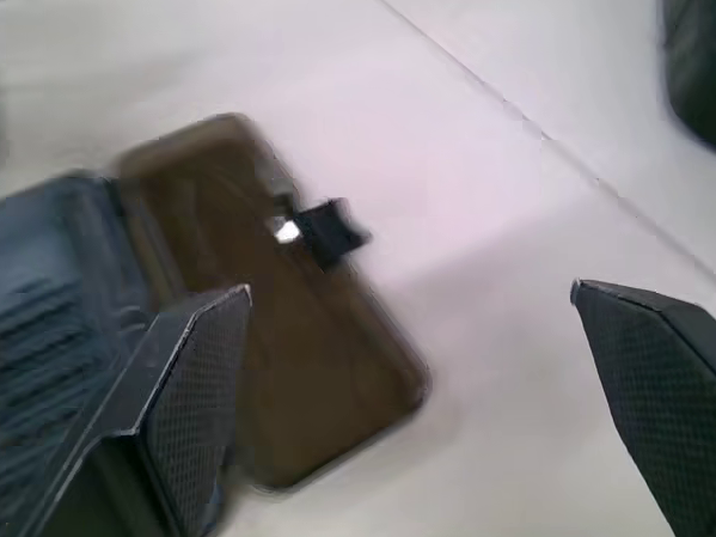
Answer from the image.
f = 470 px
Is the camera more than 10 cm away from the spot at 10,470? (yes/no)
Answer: yes
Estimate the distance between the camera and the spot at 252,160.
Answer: 26.7 cm
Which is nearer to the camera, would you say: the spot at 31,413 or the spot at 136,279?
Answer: the spot at 31,413
